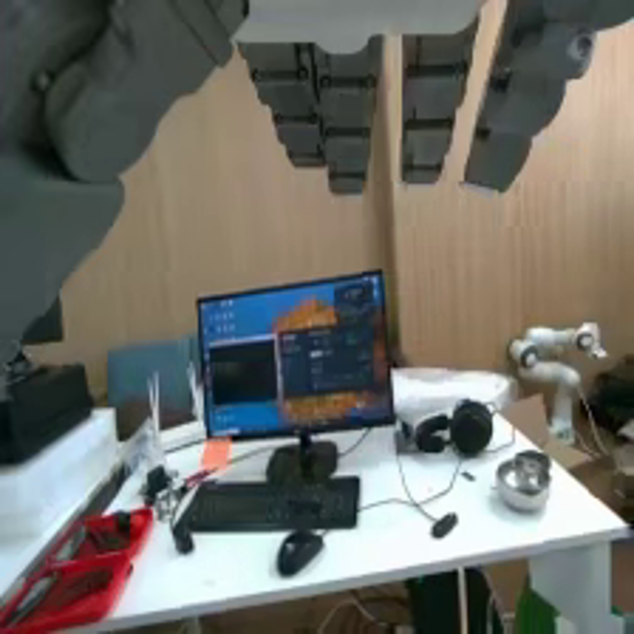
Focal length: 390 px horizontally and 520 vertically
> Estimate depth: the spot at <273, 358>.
roughly 1.10 metres
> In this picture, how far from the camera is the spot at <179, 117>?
roughly 2.58 metres
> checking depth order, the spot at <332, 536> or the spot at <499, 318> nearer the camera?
the spot at <332, 536>
